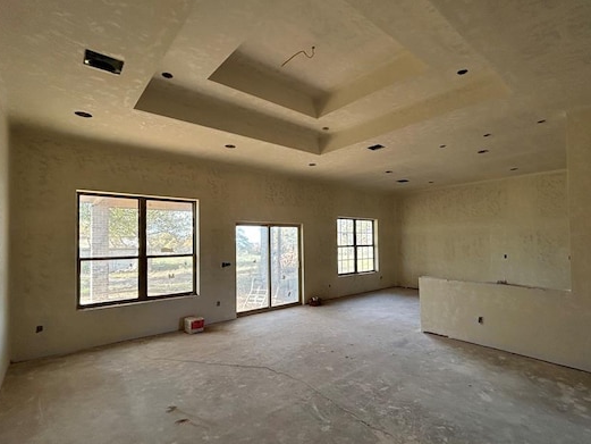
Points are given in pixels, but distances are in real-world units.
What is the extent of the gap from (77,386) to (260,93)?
12.3 ft

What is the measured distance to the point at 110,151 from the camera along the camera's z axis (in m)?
4.96

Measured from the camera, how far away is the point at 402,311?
607cm

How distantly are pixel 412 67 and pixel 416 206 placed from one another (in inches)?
260

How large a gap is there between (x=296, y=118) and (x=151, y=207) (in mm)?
2893

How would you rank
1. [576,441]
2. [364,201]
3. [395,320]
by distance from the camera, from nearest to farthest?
[576,441] → [395,320] → [364,201]

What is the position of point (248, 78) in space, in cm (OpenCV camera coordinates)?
(-50, -161, 358)

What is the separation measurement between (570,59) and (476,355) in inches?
131

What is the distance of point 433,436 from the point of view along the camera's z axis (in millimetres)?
2181

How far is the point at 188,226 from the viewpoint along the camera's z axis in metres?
5.74

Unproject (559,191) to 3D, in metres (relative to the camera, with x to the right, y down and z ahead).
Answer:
(5.87, -0.67, 6.30)

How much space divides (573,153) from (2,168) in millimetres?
6464

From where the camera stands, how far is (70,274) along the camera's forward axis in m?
4.55

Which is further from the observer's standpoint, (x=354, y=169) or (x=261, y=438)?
(x=354, y=169)

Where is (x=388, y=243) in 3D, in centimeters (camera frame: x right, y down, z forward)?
(297, 69, 934)

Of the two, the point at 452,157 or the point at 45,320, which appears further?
the point at 452,157

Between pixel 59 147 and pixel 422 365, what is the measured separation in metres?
5.64

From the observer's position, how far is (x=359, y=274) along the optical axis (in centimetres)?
846

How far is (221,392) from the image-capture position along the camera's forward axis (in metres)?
3.05

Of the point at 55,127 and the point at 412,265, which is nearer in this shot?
the point at 55,127

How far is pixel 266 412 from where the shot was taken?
264 centimetres

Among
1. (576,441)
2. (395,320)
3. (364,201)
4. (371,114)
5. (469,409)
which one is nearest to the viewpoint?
(576,441)

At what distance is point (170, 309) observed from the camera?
5.30 m
